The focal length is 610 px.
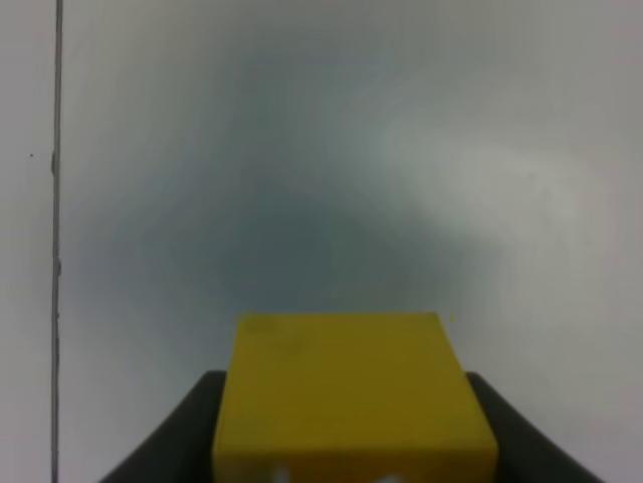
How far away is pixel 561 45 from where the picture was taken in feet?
0.76

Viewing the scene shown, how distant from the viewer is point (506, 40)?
23.4 cm

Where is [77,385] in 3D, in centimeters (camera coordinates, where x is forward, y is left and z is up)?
(26.7, 10.5, -6.4)

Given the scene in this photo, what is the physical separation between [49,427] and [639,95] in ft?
0.90

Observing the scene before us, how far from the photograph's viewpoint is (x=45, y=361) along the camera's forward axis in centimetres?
26.5

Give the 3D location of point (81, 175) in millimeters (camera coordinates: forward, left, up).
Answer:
(251, 97, 26)

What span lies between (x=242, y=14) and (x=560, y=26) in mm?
121

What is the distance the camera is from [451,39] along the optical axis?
23.5 cm

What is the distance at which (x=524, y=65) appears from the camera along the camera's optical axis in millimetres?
234

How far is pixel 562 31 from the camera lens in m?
0.23

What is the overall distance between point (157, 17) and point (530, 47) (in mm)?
145

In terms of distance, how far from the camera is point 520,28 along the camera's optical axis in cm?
23.3

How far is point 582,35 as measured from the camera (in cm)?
23.2

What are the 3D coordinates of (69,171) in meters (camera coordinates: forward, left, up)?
(0.251, 0.102, 0.027)

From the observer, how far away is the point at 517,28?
0.764ft
